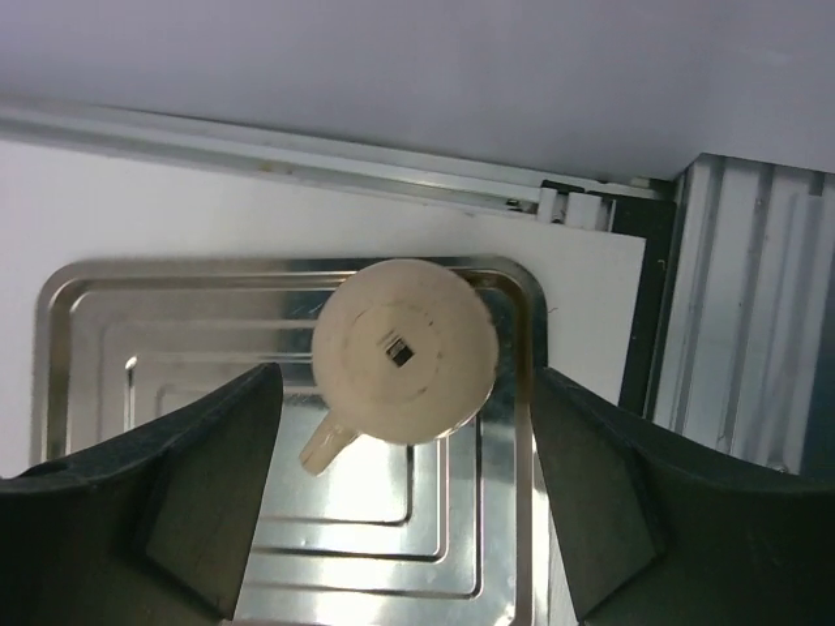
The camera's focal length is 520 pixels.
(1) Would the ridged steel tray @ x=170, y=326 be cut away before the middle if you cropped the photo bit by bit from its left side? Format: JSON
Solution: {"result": "yes"}
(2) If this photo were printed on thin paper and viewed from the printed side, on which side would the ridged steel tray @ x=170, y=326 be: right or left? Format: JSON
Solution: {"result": "left"}
